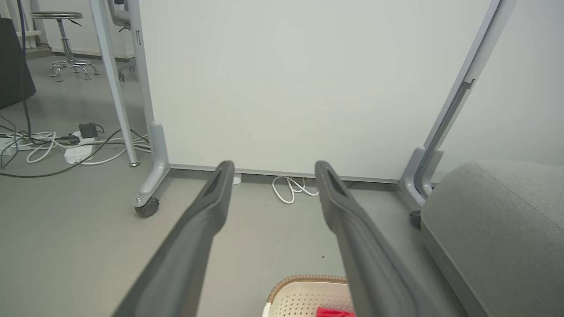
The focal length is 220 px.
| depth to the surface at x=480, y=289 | 0.431 meters |
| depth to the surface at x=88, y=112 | 1.264 meters |
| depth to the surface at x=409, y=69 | 0.653 meters |
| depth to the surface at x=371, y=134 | 0.764 meters |
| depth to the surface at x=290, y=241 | 0.652 meters |
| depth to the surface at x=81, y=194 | 0.698 meters |
